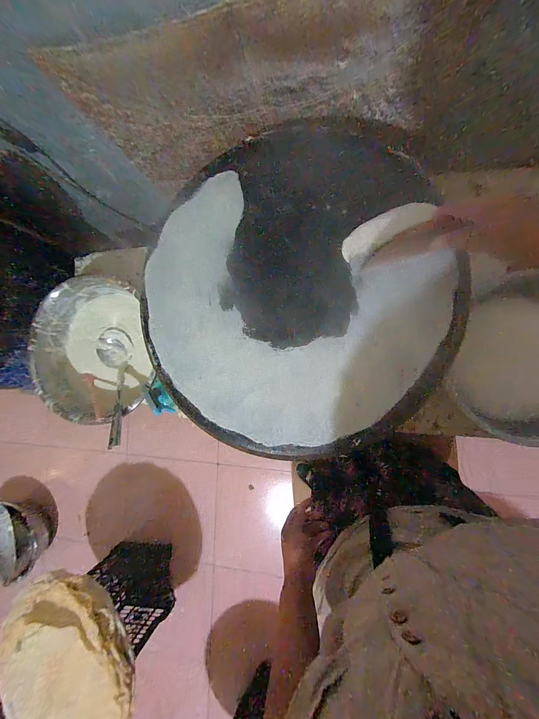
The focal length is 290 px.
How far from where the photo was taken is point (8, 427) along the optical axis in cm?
105.4

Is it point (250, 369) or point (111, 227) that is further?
point (111, 227)

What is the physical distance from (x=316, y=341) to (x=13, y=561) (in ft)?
5.162

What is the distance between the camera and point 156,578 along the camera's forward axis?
1365 mm

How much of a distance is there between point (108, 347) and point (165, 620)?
4.233ft

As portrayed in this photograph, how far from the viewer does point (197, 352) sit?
1.597 ft

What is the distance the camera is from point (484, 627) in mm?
316

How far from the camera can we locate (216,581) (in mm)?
1283

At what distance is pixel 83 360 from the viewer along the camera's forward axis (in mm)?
795

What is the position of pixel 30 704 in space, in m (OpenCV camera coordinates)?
(-0.775, 1.120, 0.911)

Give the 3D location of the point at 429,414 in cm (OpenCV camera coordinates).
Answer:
(24.2, 8.3, 42.8)

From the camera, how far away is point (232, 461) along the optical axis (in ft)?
4.161

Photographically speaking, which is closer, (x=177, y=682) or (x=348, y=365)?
(x=348, y=365)

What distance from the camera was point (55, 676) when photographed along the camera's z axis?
955 millimetres

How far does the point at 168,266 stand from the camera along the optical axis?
48.7cm

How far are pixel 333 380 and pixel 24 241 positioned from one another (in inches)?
31.09

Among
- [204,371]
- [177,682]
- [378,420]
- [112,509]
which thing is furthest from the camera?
[112,509]

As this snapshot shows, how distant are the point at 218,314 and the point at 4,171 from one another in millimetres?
601

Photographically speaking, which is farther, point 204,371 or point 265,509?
point 265,509

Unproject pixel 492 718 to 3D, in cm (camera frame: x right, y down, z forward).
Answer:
(22.3, 35.9, 27.5)

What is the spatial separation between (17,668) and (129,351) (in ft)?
3.567

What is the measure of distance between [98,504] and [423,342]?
1.633 m

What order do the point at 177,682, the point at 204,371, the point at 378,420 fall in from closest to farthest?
the point at 378,420
the point at 204,371
the point at 177,682
